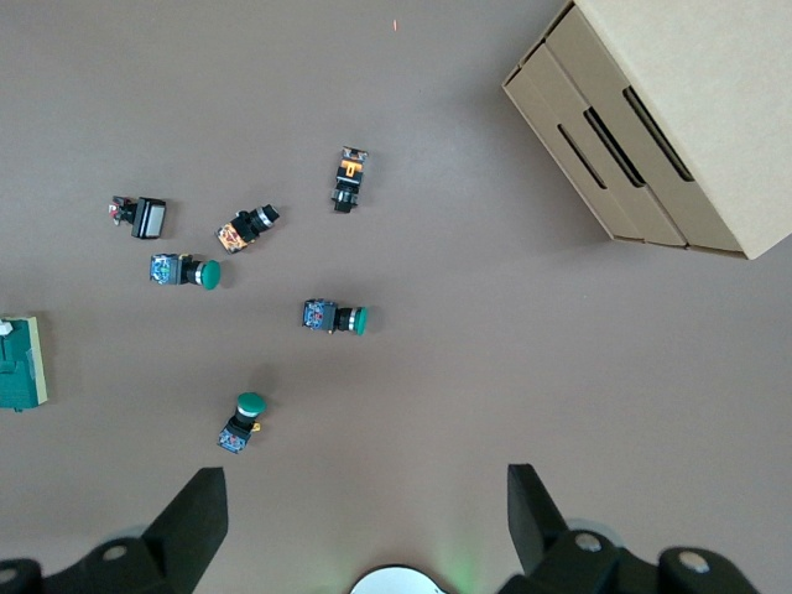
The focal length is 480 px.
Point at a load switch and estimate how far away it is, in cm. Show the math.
Location: (22, 364)
Edges: (24, 318), (24, 408)
Apparent size = 408 - 318 = 90 px
True size ≈ 12.0 cm
Distance = focal length · true size / apparent size = 480 · 12.0 / 90 = 64.0 cm
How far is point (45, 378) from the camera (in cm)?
65.1
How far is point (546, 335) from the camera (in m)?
0.642
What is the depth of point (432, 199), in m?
0.609
